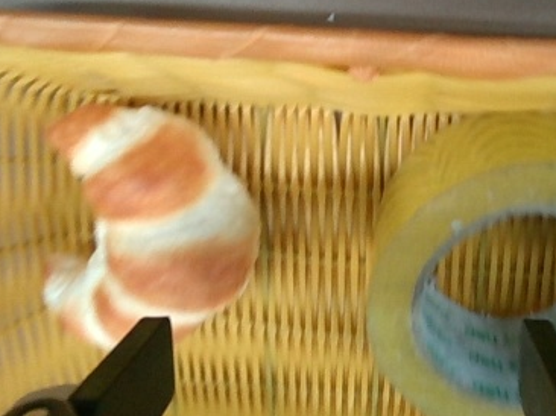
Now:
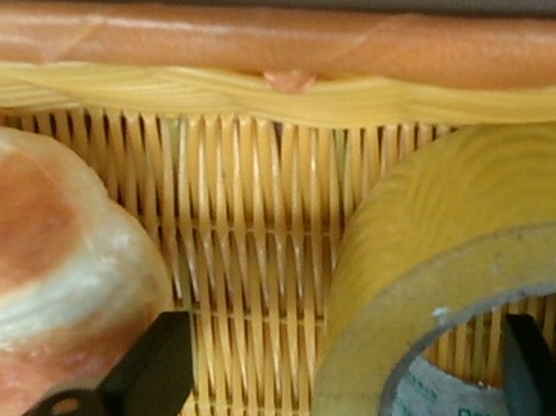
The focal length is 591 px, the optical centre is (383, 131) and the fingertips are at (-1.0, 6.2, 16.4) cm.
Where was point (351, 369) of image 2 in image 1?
[396, 265]
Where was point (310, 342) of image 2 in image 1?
[354, 278]
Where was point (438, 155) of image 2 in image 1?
[453, 132]
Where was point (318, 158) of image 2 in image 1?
[366, 138]
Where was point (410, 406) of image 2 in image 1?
[431, 316]
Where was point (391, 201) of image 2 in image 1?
[419, 164]
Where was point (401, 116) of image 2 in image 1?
[427, 106]
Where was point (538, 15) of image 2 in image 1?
[524, 37]
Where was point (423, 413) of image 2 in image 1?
[439, 324]
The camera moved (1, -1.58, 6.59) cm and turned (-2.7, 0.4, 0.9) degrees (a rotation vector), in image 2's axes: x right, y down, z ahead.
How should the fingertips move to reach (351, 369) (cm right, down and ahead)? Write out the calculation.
Same point in image 1: (396, 265)
Lens distortion: small
Without the rotation = (396, 265) rotated by (2.7, -0.4, -0.9) degrees = (394, 236)
Parallax in y = 236 - 369 = -133 px
Pixels from centre = 236 - 131 = 105 px
Depth = (focal length * move down - pixels from centre * move ahead) / parallax = (591 * (-1.58) - 105 * 6.59) / (-133) = (-933.78 - 691.95) / (-133) = -1625.73 / (-133) = 12.2 cm
Right of the camera = (x - centre x) * depth / focal length = (351 - 383) * 12.2 / 591 = -0.7 cm
Down from the camera = (y - centre y) * depth / focal length = (369 - 131) * 12.2 / 591 = 4.9 cm
Offset = (right, down, depth) - fingertips = (-0.7, 4.9, 12.2) - (-1.0, 6.2, 16.4) = (0.3, -1.3, -4.2) cm
If I closed now, would that point be between the fingertips? maybe
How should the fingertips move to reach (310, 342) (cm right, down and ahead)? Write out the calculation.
Same point in image 1: (354, 278)
Lens distortion: small
Without the rotation = (354, 278) rotated by (2.7, -0.4, -0.9) degrees = (352, 249)
Parallax in y = 249 - 342 = -93 px
Pixels from centre = 249 - 131 = 118 px
Depth = (focal length * move down - pixels from centre * move ahead) / parallax = (591 * (-1.58) - 118 * 6.59) / (-93) = (-933.78 - 777.62) / (-93) = -1711.4 / (-93) = 18.4 cm
Right of the camera = (x - centre x) * depth / focal length = (310 - 383) * 18.4 / 591 = -2.3 cm
Down from the camera = (y - centre y) * depth / focal length = (342 - 131) * 18.4 / 591 = 6.6 cm
Offset = (right, down, depth) - fingertips = (-2.3, 6.6, 18.4) - (-1.0, 6.2, 16.4) = (-1.3, 0.4, 2.0) cm
If I closed now, would that point be between the fingertips? no
